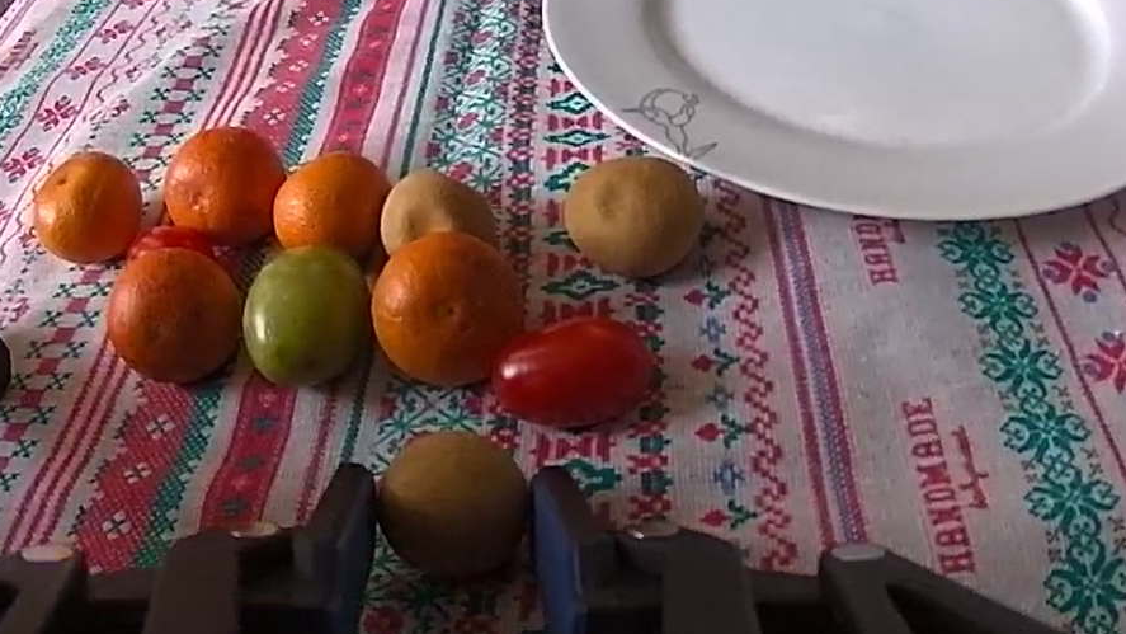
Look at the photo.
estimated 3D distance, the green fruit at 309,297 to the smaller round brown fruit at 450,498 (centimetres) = 6.4
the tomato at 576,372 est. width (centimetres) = 2.1
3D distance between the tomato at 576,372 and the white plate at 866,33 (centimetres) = 15.3
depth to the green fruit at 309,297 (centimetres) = 20.1
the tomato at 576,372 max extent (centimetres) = 3.1
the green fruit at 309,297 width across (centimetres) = 2.7
